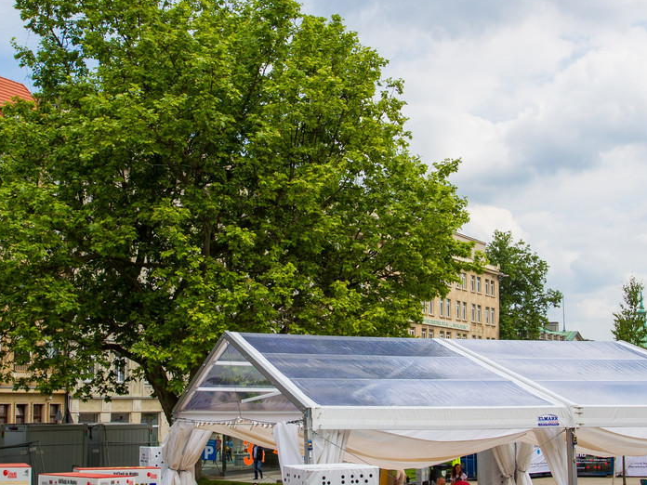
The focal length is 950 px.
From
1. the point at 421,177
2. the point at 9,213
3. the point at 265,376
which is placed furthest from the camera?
the point at 421,177

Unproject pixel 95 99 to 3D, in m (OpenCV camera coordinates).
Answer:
(-5.85, -3.66, 24.69)

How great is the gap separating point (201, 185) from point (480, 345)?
33.4 ft

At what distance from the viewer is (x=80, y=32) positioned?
94.4ft

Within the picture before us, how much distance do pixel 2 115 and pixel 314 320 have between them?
38.0 feet

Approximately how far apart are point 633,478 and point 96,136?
31.0m

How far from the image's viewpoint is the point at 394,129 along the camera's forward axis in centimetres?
2916

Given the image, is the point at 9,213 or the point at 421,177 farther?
the point at 421,177

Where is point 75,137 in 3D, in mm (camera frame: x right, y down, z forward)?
(-6506, -2750, 25306)

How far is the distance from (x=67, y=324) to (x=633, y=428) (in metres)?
14.8

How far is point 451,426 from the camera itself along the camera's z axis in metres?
15.6

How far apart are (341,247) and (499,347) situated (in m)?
7.54

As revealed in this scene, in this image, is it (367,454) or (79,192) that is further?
(79,192)

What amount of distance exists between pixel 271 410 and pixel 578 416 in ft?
21.4

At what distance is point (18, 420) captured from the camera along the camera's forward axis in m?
48.8

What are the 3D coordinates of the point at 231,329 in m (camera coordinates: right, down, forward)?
(-2.37, 2.23, 24.47)

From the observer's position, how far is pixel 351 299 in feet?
83.2

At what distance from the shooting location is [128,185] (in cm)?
2674

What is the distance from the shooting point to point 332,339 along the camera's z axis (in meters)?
19.2

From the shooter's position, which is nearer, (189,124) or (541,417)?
(541,417)

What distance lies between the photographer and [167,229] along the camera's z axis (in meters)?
24.3

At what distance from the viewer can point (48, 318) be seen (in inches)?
972

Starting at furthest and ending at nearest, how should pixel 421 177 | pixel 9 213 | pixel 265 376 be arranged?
pixel 421 177 > pixel 9 213 > pixel 265 376
